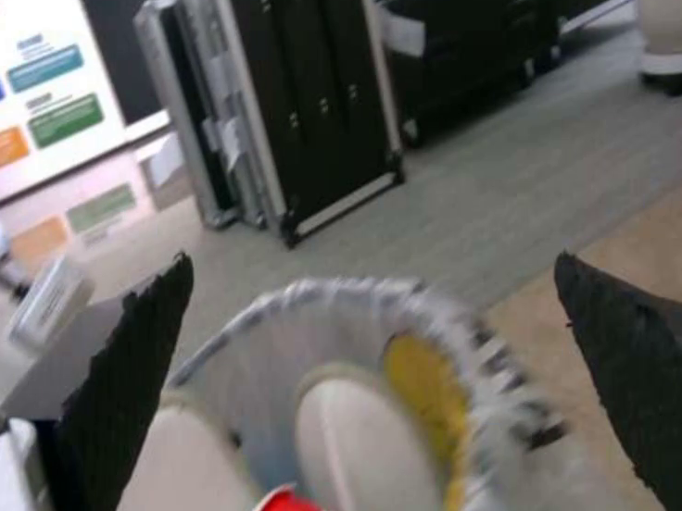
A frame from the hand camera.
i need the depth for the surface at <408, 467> 23.5 cm.
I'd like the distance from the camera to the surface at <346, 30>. It's roughly 150.7 cm from the lens.
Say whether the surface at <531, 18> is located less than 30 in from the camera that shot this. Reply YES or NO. NO
